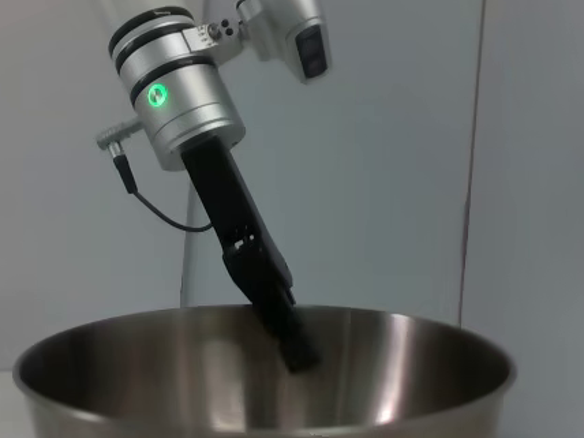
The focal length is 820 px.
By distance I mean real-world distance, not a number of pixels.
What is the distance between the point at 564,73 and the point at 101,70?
19.18 inches

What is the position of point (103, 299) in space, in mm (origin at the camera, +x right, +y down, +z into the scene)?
(-216, 92, 936)

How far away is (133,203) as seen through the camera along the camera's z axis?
0.948 m

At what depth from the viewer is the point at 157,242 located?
97.4 cm

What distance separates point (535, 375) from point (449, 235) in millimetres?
141

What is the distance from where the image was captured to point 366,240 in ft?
2.678

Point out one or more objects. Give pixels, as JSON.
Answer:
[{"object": "bowl", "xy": [261, 434]}]

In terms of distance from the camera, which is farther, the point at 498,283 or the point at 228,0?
the point at 228,0

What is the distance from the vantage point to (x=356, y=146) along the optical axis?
824 millimetres

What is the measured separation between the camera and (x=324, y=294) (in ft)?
2.813

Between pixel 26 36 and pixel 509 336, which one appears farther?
pixel 26 36

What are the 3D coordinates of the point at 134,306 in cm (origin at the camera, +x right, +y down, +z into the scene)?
(-18.5, 10.3, 96.2)

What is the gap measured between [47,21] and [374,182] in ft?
1.248

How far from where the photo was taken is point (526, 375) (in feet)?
2.269

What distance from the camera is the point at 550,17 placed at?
2.218 feet

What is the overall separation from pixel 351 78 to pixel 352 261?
0.182 m

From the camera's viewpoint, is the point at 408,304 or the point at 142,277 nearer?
the point at 408,304

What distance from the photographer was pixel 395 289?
79.1 cm
